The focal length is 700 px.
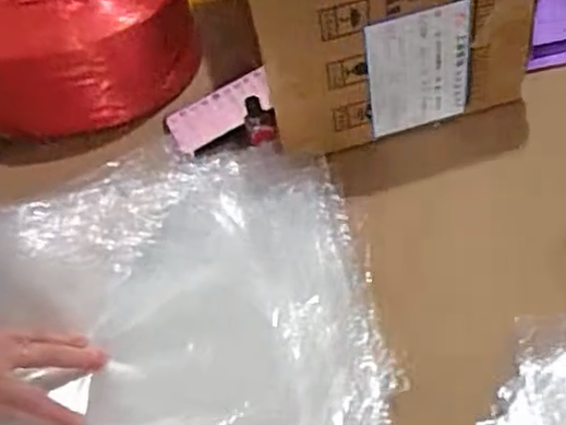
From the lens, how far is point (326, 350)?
59.3 cm

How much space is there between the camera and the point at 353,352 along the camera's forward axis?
1.916 ft

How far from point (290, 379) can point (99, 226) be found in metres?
0.24

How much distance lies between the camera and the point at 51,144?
858mm

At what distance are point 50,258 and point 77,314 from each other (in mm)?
59

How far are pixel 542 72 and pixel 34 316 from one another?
0.60 m

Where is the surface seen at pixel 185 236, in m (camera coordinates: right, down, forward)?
(-0.091, 0.022, 0.702)

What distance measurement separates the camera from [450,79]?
721 mm

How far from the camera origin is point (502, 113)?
30.22 inches

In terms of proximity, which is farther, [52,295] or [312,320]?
[52,295]

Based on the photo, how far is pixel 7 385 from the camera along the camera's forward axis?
610 millimetres

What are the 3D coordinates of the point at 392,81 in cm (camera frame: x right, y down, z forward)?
(11.2, -13.5, 70.2)

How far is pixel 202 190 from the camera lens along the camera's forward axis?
711 mm

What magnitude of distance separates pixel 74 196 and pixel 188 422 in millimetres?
243

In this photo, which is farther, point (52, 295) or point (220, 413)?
point (52, 295)

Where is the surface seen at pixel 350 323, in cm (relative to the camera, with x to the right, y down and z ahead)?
(5.9, 9.4, 60.4)

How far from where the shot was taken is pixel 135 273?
69.3cm

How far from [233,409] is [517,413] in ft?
0.75

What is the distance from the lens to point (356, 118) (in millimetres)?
735

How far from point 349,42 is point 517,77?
21.4 cm
